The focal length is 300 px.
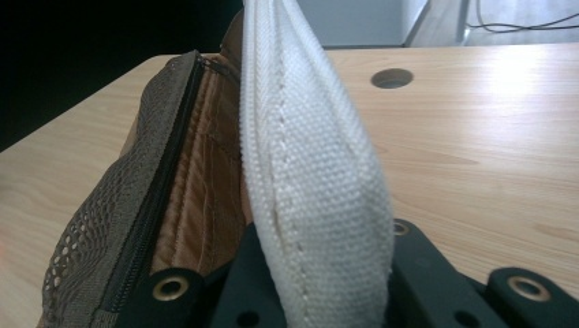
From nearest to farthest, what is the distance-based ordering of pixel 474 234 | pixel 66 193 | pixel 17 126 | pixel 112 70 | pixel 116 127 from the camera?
1. pixel 474 234
2. pixel 66 193
3. pixel 116 127
4. pixel 17 126
5. pixel 112 70

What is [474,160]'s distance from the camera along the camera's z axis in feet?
0.779

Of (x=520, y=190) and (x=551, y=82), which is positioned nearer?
(x=520, y=190)

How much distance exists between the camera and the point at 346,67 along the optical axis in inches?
16.04

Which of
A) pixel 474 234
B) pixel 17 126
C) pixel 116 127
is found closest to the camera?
pixel 474 234

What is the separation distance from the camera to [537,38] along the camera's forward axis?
4.620ft

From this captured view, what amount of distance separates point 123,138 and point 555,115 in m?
0.486

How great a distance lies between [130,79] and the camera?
0.588 m

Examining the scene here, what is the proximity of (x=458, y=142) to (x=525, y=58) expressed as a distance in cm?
16.4

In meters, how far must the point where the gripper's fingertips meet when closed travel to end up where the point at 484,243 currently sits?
0.145

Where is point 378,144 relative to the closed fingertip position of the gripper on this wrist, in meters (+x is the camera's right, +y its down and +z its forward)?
(0.075, -0.025, 0.166)

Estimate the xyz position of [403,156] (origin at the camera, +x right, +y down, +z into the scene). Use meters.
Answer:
(0.100, -0.006, 0.259)

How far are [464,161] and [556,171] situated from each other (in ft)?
0.189

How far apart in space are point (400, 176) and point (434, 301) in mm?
202

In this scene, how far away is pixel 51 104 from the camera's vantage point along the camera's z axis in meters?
0.592

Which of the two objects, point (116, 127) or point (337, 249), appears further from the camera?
point (116, 127)

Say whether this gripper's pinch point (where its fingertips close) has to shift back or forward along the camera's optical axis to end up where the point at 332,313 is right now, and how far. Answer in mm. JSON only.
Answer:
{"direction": "back", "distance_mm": 54}

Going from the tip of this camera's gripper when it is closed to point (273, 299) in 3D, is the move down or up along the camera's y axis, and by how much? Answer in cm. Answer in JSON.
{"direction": "down", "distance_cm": 1.9}

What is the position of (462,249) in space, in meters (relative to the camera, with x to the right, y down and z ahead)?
(0.111, 0.055, 0.188)

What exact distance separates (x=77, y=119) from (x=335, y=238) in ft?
1.921

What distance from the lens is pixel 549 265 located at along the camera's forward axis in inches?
6.69

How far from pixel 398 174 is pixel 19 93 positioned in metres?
0.687

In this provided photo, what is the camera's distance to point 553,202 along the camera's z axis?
0.644 feet

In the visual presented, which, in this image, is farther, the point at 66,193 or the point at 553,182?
the point at 66,193

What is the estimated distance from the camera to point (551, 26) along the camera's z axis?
57.38 inches

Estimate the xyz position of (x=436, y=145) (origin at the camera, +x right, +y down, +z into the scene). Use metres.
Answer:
(0.129, -0.016, 0.260)

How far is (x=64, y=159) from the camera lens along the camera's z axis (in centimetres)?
40.9
